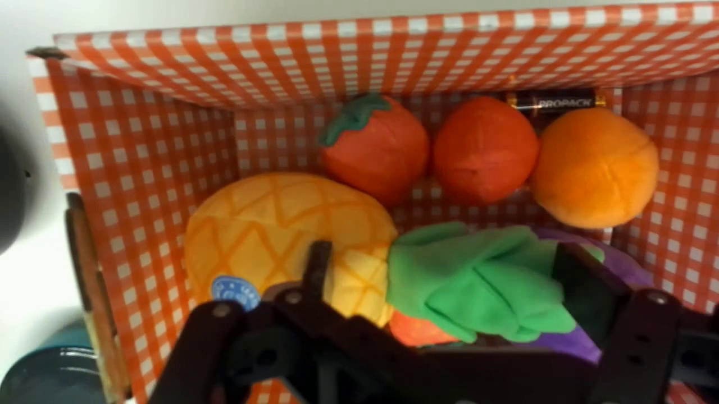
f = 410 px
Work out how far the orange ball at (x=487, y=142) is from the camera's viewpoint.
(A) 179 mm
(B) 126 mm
(A)

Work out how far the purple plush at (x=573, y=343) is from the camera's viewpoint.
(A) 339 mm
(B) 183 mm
(B)

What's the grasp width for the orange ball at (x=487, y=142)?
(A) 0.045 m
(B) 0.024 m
(A)

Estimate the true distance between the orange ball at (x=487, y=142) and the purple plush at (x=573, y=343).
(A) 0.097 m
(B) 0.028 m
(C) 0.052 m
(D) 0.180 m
(A)

